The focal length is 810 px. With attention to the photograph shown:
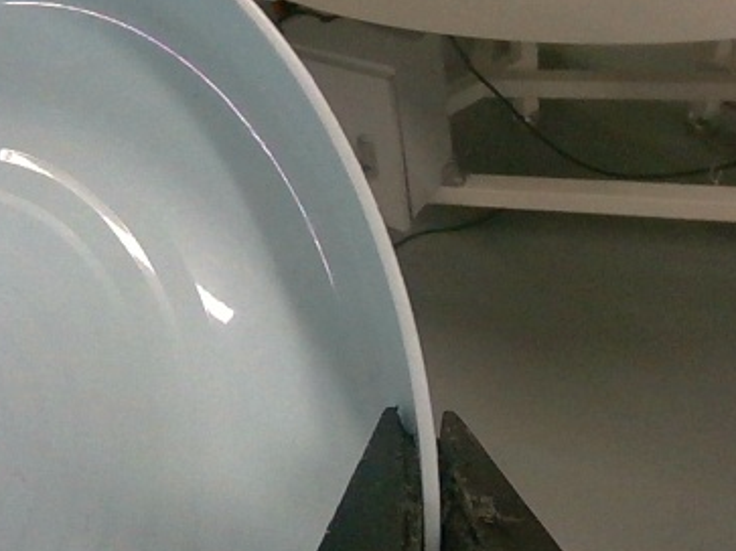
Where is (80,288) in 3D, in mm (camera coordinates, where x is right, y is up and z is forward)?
(-46, -2, 127)

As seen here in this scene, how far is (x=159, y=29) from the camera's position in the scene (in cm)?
11.2

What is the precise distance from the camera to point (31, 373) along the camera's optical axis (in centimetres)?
13.0

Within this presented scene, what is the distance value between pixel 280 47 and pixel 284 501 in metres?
0.058

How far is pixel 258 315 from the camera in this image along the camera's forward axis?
109 mm

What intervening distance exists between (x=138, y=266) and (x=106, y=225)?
10mm

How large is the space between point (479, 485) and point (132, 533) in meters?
0.062

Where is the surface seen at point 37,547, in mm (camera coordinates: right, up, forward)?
(-52, -43, 127)

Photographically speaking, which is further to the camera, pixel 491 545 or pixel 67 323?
pixel 67 323

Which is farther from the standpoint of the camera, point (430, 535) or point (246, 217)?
point (246, 217)

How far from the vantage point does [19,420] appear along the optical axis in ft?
0.427

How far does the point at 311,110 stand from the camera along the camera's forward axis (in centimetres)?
9.1

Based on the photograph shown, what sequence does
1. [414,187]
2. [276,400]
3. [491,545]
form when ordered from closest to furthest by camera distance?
1. [491,545]
2. [276,400]
3. [414,187]

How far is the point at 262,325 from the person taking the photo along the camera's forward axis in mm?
109

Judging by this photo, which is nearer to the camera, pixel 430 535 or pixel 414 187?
pixel 430 535

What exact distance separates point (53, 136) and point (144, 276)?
0.032 meters

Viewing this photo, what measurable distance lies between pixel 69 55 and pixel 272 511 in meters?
0.079

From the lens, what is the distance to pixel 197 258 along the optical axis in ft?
0.383

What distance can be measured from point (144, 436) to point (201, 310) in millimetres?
21

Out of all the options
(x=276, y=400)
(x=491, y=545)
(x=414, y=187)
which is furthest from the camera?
(x=414, y=187)

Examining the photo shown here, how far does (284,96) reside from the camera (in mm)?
95

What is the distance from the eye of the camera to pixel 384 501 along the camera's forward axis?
7.9cm

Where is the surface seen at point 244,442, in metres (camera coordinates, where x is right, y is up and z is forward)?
(-0.017, -0.022, 0.108)
